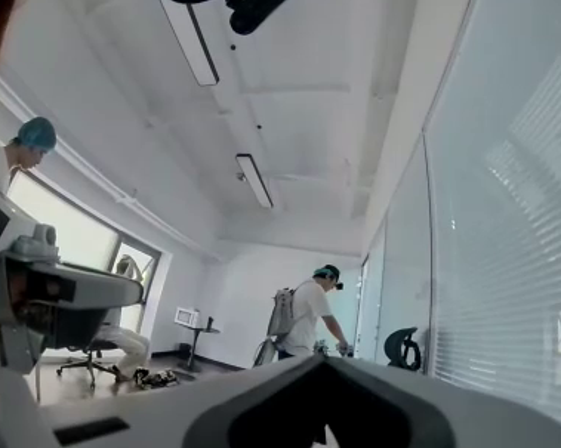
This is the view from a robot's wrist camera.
The depth of the point at (154, 348) exceeds that of the point at (203, 83) by 149 cm.
The depth of the point at (392, 158) exceeds that of the point at (455, 252) by 146 cm.
The depth of the point at (274, 237) exceeds that of the point at (310, 302) by 298 cm.
